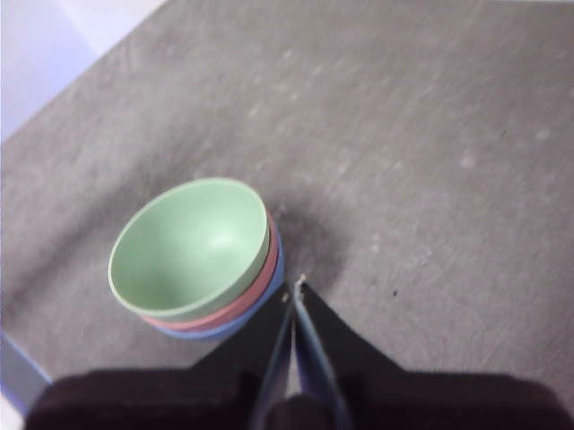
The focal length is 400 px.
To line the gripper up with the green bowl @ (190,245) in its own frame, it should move 11.4cm left and 12.2cm down.
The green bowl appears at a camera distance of 44.8cm.
